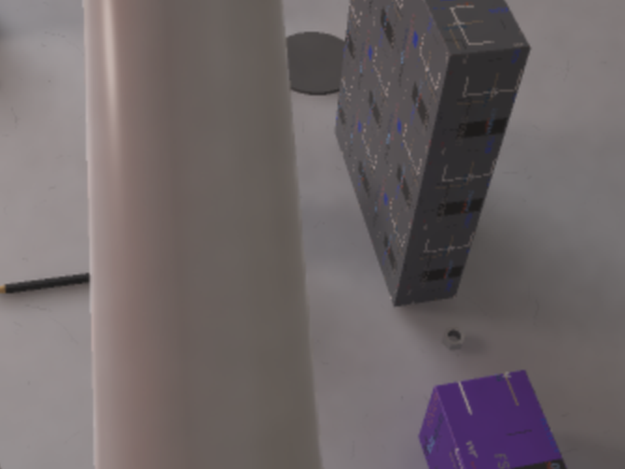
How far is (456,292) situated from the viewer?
0.823 m

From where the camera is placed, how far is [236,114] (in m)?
0.290

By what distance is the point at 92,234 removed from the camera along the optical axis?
29.9cm

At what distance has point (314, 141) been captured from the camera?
0.931 m

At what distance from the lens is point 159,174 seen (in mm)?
281

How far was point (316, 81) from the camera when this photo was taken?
3.204 ft

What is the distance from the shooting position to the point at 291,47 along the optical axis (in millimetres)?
1005

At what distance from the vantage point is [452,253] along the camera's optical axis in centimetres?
77.7

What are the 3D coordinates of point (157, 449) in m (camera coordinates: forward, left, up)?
(0.262, 0.040, -0.056)

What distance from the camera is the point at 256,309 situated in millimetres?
276
